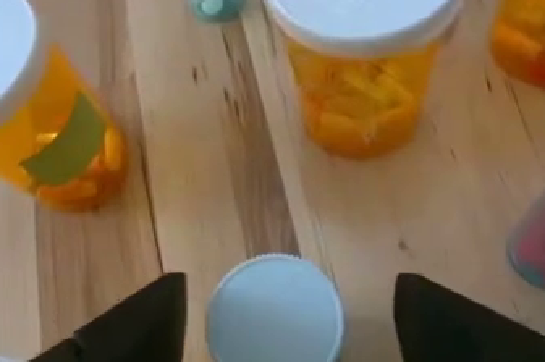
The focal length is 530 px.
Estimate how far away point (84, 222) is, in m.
0.18
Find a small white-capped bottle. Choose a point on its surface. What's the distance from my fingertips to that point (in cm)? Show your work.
Where the fingertips would meet: pixel (301, 299), depth ≈ 11.0 cm
Small white-capped bottle: pixel (275, 324), depth ≈ 9.1 cm
Forward = object depth - fingertip depth = 9.1 - 11.0 = -1.9 cm
Right of the fingertips ≈ -0.6 cm
Down from the fingertips ≈ 0.1 cm
Total distance = √(forward² + right² + down²) = √((-1.9)² + (-0.6)² + 0.1²) = 2.0 cm
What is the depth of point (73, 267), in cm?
17.3
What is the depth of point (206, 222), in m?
0.17
